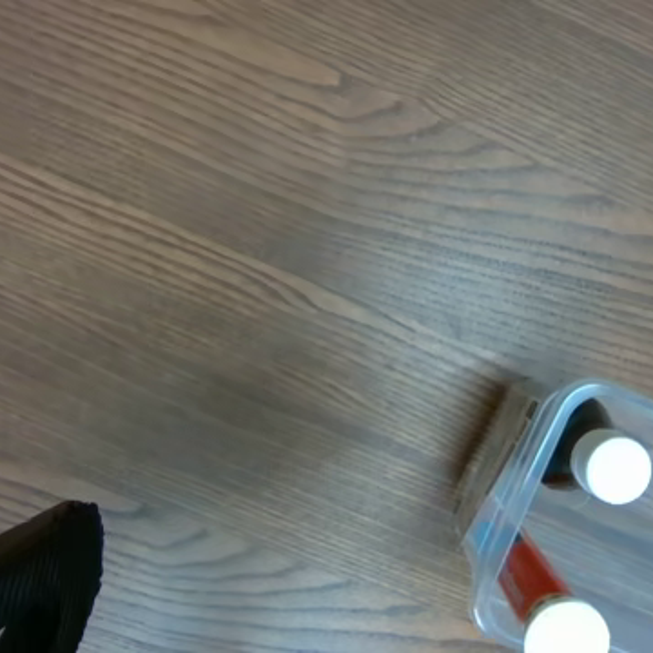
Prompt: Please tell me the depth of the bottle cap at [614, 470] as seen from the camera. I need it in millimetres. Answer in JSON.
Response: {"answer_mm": 256}

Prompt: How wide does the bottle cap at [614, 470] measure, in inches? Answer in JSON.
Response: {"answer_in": 1.4}

